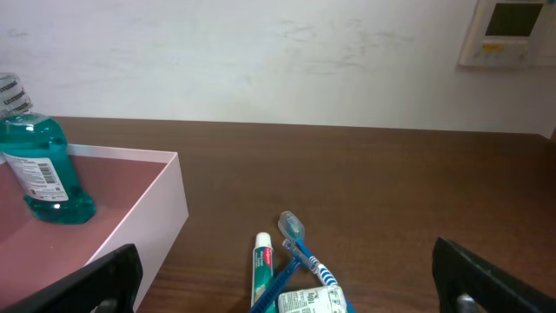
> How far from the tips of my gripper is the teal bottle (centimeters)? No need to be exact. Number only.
31
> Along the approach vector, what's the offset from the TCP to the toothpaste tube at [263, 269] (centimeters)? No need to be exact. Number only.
13
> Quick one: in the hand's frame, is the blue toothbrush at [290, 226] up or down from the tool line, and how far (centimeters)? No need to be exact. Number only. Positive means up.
-14
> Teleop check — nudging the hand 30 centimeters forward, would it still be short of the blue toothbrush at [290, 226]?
nope
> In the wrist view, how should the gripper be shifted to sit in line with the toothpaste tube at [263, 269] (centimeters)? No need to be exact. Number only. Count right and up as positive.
[-1, -14]
